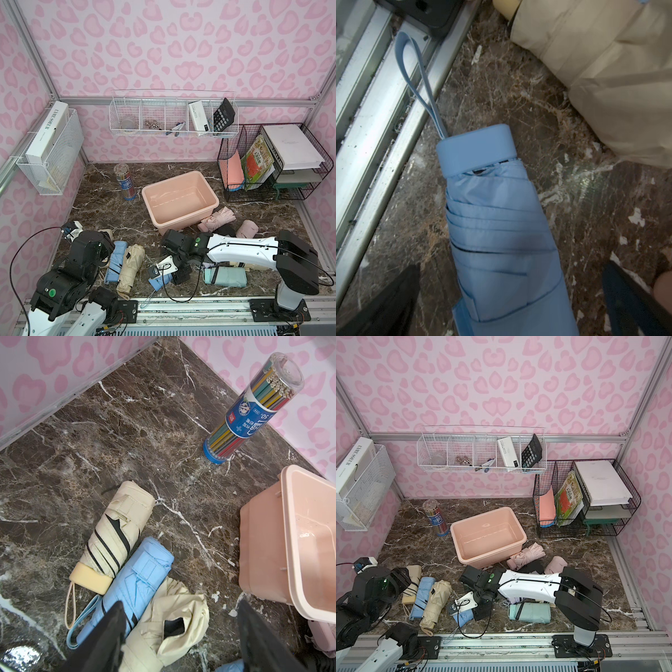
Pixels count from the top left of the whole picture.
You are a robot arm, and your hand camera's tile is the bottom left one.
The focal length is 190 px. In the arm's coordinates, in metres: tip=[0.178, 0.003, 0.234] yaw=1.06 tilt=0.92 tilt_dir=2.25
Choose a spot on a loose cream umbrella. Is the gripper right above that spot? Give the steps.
Loose cream umbrella: at (169, 621)
Spot straight below the gripper: (119, 591)
Gap right in the picture ≈ 0.058 m
Gap up in the picture ≈ -0.032 m
Picture right, in the arm's axes = (cos(yaw), sin(yaw)) = (cos(1.06), sin(1.06)) = (0.489, 0.872)
Picture up, in the arm's axes = (-sin(yaw), cos(yaw)) = (-0.872, 0.489)
Move = gap right × picture right + gap up × picture up = 0.058 × (0.489, 0.872) + (-0.032) × (-0.872, 0.489) = (0.056, 0.035) m
Target = tip + move = (0.178, 0.003) + (0.056, 0.035) = (0.234, 0.038) m
Distance to move = √(0.056² + 0.035²) = 0.066 m
Lined up (within 0.02 m)? 0.066 ≥ 0.02, so no
